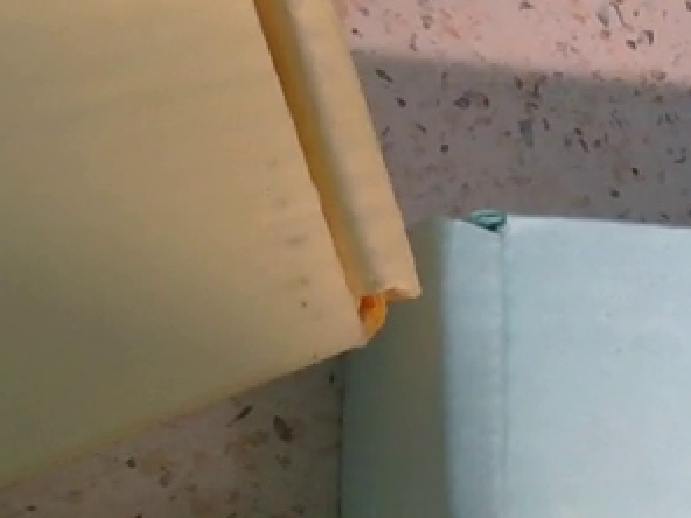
Q: Need depth of the surface at (x=395, y=264) from the camera.
A: 8.7cm
Q: Need depth of the surface at (x=234, y=199) from the camera.
A: 8.3cm
Q: Can you tell how far the surface at (x=447, y=155) is from the camera?
A: 14.0cm
Q: How far is the surface at (x=477, y=5) from me, looking through this camera?
A: 14.5cm
